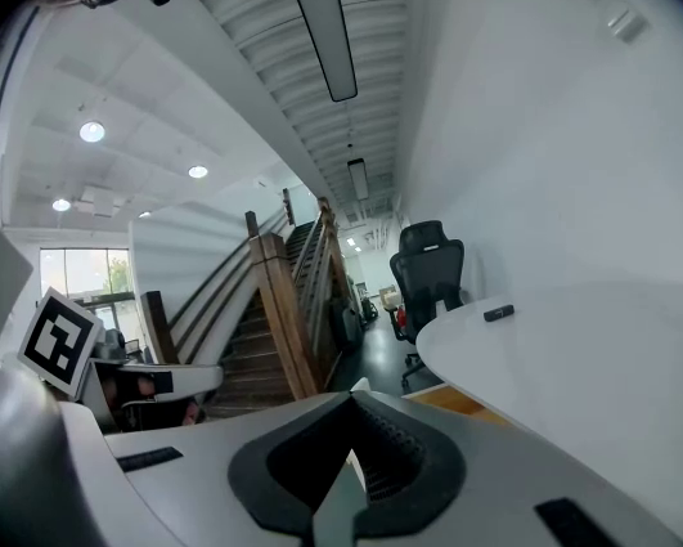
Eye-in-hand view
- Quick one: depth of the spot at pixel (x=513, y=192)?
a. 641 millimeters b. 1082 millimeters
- a. 641 millimeters
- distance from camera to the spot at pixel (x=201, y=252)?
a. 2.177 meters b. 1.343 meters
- a. 2.177 meters
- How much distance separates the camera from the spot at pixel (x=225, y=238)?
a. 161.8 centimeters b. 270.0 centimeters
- b. 270.0 centimeters
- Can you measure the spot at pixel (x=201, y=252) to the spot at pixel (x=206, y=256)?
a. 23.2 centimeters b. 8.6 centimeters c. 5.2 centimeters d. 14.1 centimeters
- b. 8.6 centimeters
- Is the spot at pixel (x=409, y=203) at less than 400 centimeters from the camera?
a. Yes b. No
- a. Yes
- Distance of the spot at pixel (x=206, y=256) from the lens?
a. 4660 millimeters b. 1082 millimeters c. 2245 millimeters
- c. 2245 millimeters
